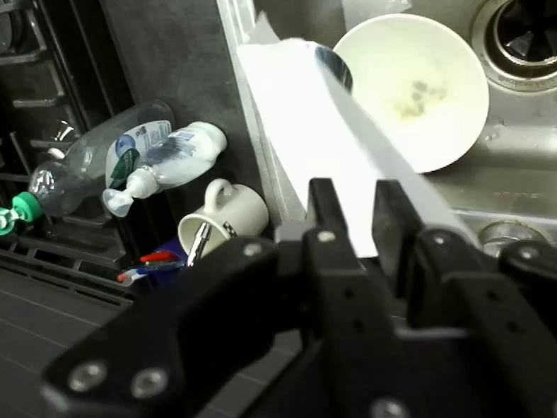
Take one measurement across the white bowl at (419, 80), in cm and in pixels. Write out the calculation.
True size: about 16.8 cm
Edge pixels: (367, 20), (473, 144)
Size in the image = sqrt((473 - 367)^2 + (144 - 20)^2) = 163 px
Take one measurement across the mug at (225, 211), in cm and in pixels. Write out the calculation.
True size: about 10.8 cm
Edge pixels: (178, 230), (261, 197)
Size in the image = sqrt((261 - 178)^2 + (230 - 197)^2) = 89 px
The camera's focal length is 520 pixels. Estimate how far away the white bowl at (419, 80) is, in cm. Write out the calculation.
Distance = focal length * true size / size in the image = 520 * 16.8 / 163 = 53.6 cm
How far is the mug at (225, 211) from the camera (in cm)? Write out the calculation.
Distance = focal length * true size / size in the image = 520 * 10.8 / 89 = 63.1 cm
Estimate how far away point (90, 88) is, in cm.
64.5
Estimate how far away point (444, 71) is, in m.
0.55
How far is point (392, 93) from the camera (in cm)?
59.8
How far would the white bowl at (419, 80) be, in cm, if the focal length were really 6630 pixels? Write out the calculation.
Distance = focal length * true size / size in the image = 6630 * 16.8 / 163 = 683.3 cm
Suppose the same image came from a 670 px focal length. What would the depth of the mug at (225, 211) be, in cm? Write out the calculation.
Distance = focal length * true size / size in the image = 670 * 10.8 / 89 = 81.3 cm
